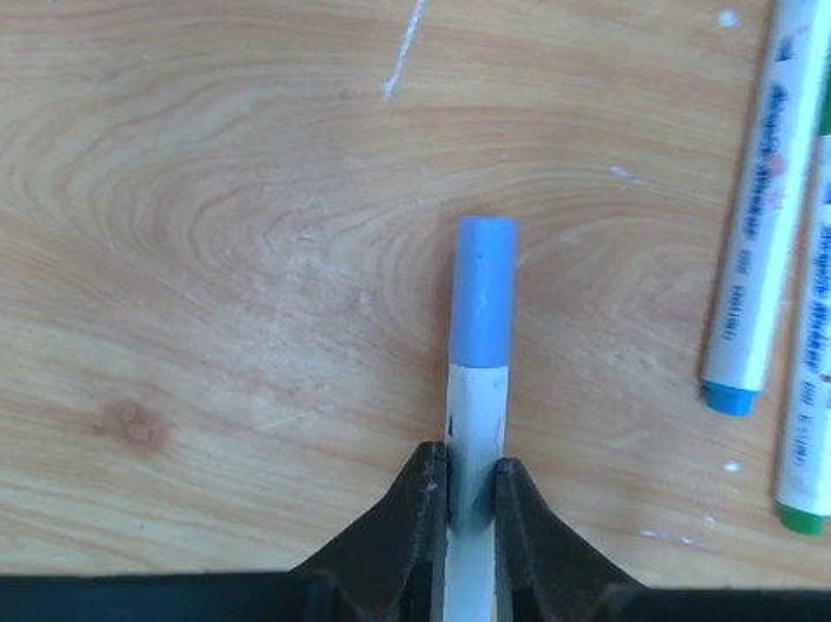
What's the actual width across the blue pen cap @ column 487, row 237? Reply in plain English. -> Around 12 millimeters, I'd say.
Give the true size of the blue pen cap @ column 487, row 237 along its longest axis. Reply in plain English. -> I'd say 30 millimeters.
